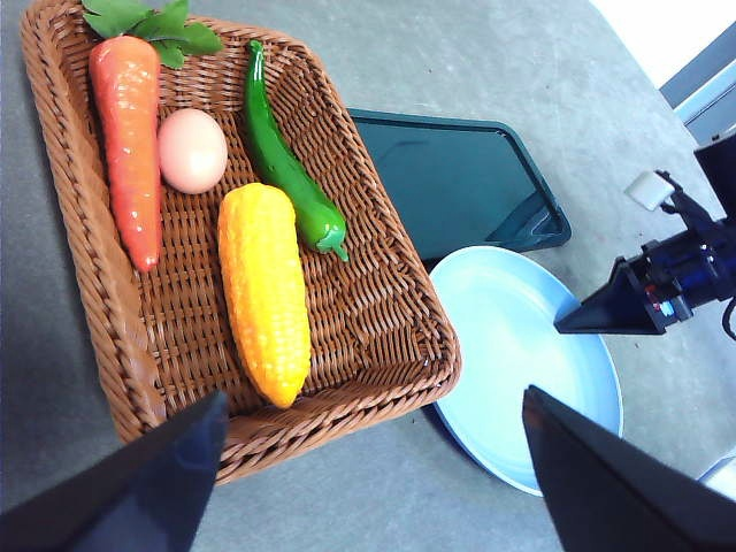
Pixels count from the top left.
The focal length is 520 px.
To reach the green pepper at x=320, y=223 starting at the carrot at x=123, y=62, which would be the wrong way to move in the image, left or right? left
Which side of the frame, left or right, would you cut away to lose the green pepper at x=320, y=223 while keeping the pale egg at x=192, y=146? right
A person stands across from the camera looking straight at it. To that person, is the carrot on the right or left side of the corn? right
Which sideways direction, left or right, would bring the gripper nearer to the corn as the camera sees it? left
